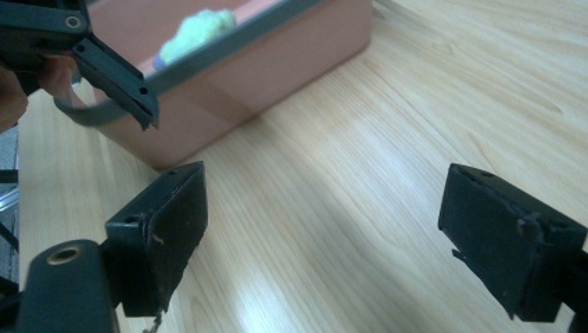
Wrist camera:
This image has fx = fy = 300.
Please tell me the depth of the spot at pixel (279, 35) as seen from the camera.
Roughly 223 millimeters.
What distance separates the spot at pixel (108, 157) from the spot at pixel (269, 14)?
Roughly 208 millimeters.
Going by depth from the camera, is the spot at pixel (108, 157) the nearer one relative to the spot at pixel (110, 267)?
No.
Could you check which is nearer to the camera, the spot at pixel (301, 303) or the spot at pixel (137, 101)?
The spot at pixel (137, 101).
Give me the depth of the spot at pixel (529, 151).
Roughly 201 millimeters.
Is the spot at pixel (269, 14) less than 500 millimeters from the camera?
Yes.
